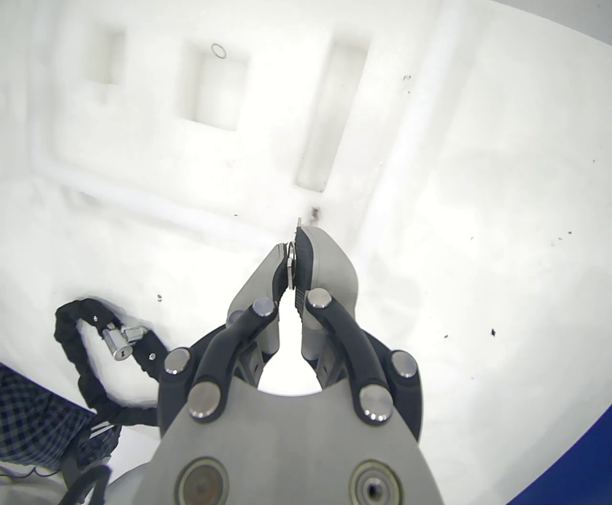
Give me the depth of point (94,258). 261 mm.
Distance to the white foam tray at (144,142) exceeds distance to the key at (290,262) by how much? 62 mm.
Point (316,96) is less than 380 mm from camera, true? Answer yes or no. Yes.
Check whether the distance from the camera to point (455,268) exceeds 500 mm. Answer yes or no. No.
